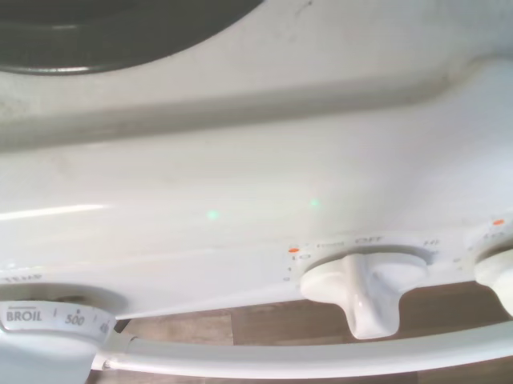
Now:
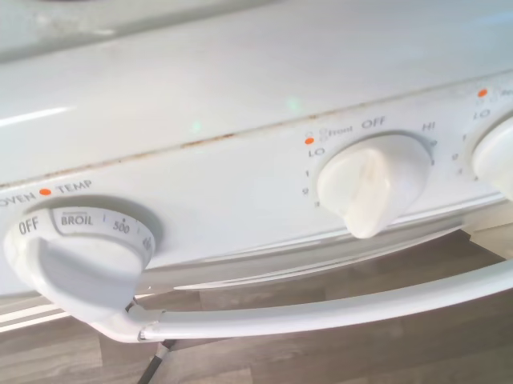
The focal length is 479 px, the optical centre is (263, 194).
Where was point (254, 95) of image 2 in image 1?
[231, 220]
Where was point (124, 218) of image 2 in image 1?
[79, 308]
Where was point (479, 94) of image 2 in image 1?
[495, 223]
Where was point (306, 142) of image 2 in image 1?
[290, 251]
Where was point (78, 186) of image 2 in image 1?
[27, 278]
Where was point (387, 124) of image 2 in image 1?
[384, 241]
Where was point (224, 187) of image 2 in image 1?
[194, 277]
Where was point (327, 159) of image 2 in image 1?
[313, 261]
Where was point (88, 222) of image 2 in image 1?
[37, 318]
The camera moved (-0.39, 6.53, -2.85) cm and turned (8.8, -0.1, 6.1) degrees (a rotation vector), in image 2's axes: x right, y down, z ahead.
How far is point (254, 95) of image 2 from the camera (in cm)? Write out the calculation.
Same point in image 1: (231, 220)
Lens distortion: small
Corrected for the turn = (231, 220) rotated by (-8.8, 0.1, -6.1) degrees = (238, 298)
Parallax in y = 298 - 95 = 203 px
Pixels from centre = 298 - 194 = 104 px
Depth = (focal length × move down - pixels from centre × move ahead) / parallax = (479 × 6.53 - 104 × (-2.85)) / 203 = (3127.87 - (-296.4)) / 203 = 3424.27 / 203 = 16.9 cm
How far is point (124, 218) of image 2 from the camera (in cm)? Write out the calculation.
Same point in image 1: (79, 308)
Lens distortion: small
Corrected for the turn = (79, 308) rotated by (-8.8, 0.1, -6.1) degrees = (88, 410)
Parallax in y = 410 - 218 = 192 px
Pixels from centre = 410 - 194 = 216 px
Depth = (focal length × move down - pixels from centre × move ahead) / parallax = (479 × 6.53 - 216 × (-2.85)) / 192 = (3127.87 - (-615.6)) / 192 = 3743.47 / 192 = 19.5 cm
